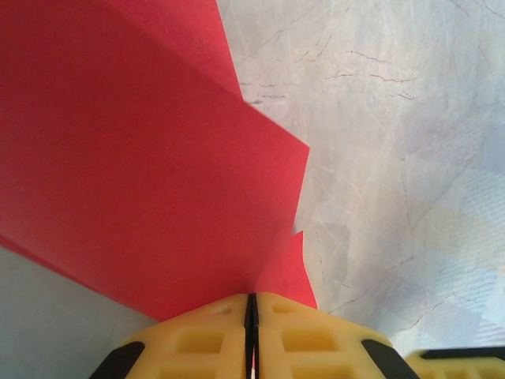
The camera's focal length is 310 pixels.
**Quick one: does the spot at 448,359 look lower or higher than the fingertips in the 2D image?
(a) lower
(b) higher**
(a)

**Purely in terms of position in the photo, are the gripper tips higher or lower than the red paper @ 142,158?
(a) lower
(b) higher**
(a)

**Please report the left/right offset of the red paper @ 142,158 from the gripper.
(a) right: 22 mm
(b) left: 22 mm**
(b)

